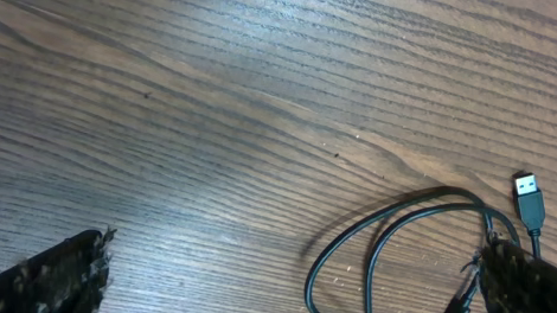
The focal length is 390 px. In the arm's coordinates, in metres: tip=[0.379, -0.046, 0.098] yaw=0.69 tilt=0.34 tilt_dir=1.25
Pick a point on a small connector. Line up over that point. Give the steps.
Small connector: pixel (529, 197)
Where the gripper would land: (237, 130)
Gap right in the picture ≈ 0.193 m
Gap up in the picture ≈ -0.062 m
Picture right, in the arm's axes = (cos(yaw), sin(yaw)) = (cos(0.69), sin(0.69)) = (0.771, 0.637)
Picture up, in the arm's axes = (-sin(yaw), cos(yaw)) = (-0.637, 0.771)
Move = gap right · picture right + gap up · picture up = 0.193 · (0.771, 0.637) + (-0.062) · (-0.637, 0.771) = (0.188, 0.075) m
Target = tip + move = (0.379, -0.046) + (0.188, 0.075) = (0.567, 0.029) m
Distance to move = √(0.188² + 0.075²) = 0.202 m
Lined up already (within 0.02 m)? 0.202 ≥ 0.02, so no
